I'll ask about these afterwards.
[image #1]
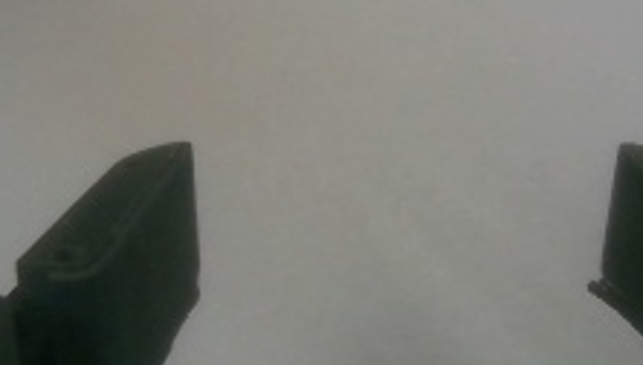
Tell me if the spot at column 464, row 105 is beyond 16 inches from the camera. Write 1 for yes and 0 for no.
0
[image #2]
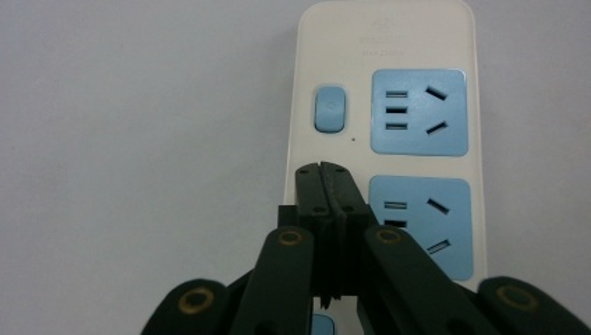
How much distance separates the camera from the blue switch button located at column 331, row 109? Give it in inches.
4.6
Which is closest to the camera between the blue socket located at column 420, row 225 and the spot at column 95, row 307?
blue socket located at column 420, row 225
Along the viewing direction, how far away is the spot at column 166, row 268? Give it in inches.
5.7
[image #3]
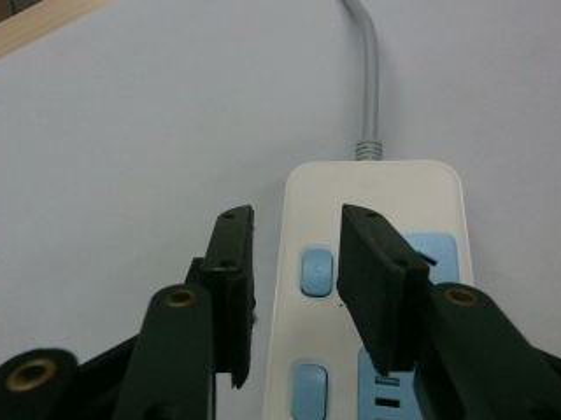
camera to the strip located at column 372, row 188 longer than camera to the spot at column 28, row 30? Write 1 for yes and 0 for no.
0
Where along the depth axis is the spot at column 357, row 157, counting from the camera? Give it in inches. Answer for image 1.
8.6
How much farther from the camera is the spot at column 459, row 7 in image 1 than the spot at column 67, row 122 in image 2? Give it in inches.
3.5
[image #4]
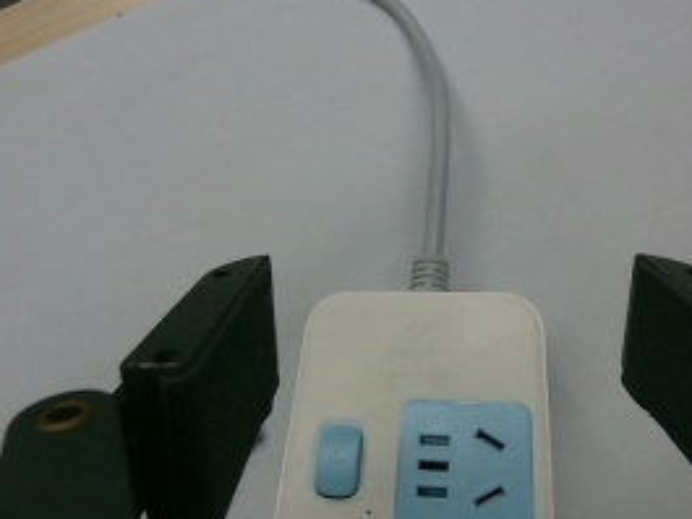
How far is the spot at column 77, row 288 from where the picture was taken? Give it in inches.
9.3
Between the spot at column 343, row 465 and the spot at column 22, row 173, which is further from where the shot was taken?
spot at column 22, row 173
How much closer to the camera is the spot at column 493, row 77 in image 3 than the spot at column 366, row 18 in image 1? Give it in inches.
2.2
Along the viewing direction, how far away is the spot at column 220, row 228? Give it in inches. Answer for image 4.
9.3
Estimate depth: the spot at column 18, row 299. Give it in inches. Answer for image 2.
6.0
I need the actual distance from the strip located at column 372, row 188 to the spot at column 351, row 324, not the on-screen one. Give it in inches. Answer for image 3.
2.2
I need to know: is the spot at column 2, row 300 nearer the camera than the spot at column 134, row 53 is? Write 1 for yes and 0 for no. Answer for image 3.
1
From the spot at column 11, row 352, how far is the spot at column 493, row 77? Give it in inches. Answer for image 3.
11.3
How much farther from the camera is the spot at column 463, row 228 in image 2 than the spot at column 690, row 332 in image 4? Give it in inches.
0.9
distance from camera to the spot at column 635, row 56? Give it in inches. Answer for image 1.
9.3
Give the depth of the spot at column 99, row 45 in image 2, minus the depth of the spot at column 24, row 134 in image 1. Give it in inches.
-2.3
